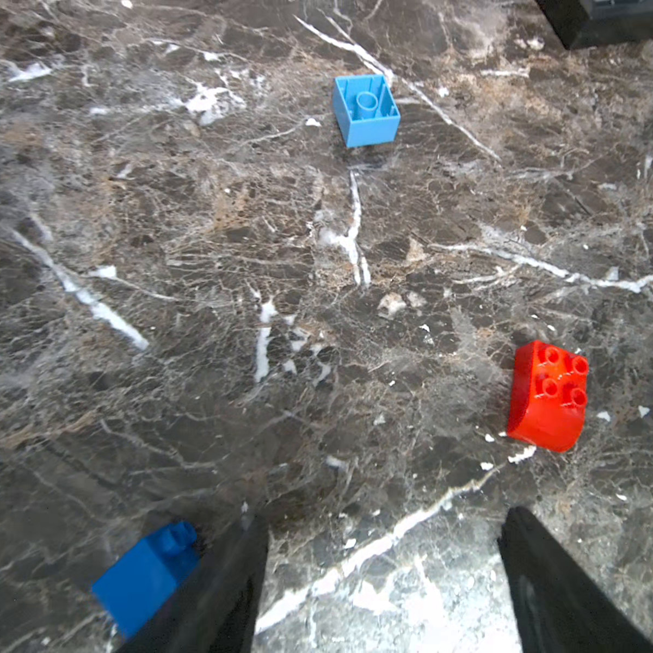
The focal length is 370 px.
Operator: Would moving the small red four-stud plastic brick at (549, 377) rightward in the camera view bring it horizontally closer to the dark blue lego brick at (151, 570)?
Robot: No
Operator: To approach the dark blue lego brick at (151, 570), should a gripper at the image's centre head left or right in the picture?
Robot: Left
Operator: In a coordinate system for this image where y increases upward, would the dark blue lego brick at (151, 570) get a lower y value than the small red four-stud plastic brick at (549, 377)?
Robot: Yes
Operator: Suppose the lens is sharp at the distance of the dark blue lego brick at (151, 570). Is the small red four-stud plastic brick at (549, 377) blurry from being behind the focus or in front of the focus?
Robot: Behind the focus
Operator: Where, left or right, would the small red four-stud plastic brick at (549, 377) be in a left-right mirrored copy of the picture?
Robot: Left
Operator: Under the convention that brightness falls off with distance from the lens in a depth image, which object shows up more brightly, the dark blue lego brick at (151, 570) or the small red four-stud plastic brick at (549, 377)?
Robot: The dark blue lego brick
